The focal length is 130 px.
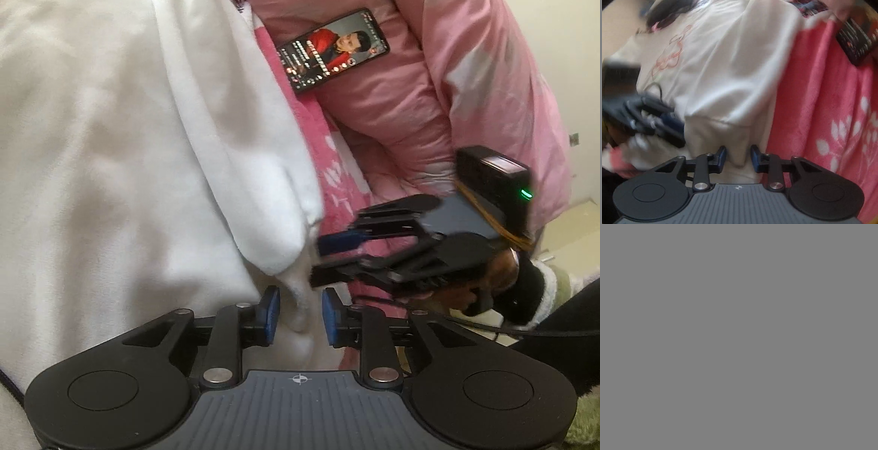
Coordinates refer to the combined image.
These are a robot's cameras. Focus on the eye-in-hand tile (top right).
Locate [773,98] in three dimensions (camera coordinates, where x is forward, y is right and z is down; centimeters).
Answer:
(14.2, 3.8, -2.1)

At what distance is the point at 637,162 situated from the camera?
0.736 feet

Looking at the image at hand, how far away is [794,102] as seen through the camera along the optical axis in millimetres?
146

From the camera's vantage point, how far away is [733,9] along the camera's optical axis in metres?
0.245

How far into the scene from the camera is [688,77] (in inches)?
8.69

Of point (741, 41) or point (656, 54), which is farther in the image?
point (656, 54)

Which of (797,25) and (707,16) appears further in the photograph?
(707,16)

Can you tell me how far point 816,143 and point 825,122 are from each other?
28mm

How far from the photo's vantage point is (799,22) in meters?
0.166

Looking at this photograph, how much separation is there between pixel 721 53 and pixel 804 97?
128mm

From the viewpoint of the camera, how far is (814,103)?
137mm

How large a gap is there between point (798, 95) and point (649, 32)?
0.732 meters

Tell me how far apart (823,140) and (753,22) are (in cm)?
18.7

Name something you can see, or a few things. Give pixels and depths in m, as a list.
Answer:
- pink blanket (826, 103): 0.133 m

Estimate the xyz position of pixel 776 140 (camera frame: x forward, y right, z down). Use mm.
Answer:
(141, 42, 27)

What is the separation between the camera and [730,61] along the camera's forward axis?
0.162 metres

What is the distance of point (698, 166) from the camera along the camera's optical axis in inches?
2.89

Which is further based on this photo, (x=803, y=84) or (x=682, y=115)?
(x=682, y=115)
